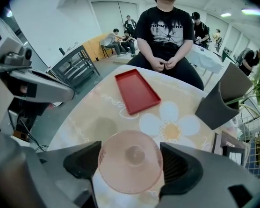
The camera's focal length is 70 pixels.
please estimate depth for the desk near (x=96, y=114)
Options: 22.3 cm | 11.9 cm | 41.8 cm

22.3 cm

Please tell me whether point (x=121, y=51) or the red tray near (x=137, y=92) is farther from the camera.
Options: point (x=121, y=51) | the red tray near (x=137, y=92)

point (x=121, y=51)

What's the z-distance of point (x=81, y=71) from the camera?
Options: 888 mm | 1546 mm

1546 mm

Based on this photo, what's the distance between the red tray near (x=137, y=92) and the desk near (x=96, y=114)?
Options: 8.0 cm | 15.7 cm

15.7 cm

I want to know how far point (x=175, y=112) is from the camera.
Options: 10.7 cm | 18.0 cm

18.0 cm

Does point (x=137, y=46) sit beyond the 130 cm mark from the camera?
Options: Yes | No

Yes

